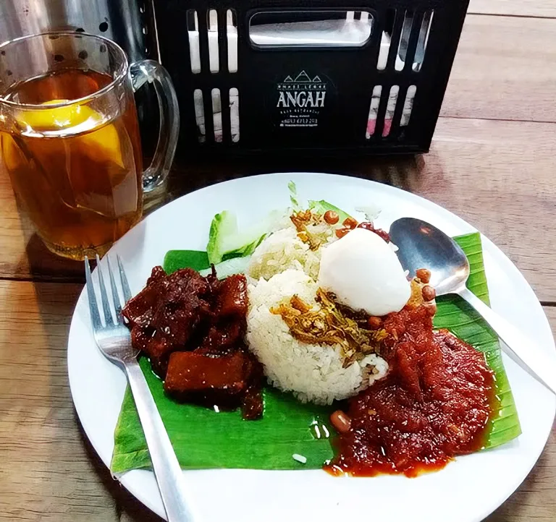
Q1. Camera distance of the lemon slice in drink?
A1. 504 millimetres

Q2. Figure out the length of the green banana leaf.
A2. 197 millimetres

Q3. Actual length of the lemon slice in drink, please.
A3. 57 millimetres

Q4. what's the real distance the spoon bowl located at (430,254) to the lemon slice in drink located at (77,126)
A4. 211 millimetres

